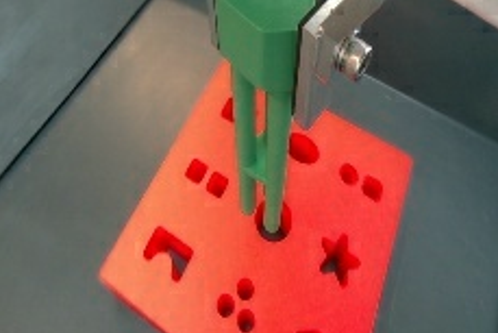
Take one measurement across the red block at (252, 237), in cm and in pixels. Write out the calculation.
Real size: about 22.9 cm
Edges: (151, 182), (376, 305)
Apparent size = sqrt((376 - 151)^2 + (305 - 182)^2) = 256 px
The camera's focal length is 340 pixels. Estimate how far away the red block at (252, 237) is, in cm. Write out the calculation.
Depth = focal length * real size / apparent size = 340 * 22.9 / 256 = 30.4 cm
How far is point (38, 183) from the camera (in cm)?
39.4
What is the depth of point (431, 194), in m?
0.40
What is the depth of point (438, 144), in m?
0.42
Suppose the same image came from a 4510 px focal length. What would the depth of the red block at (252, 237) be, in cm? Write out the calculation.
Depth = focal length * real size / apparent size = 4510 * 22.9 / 256 = 403.4 cm
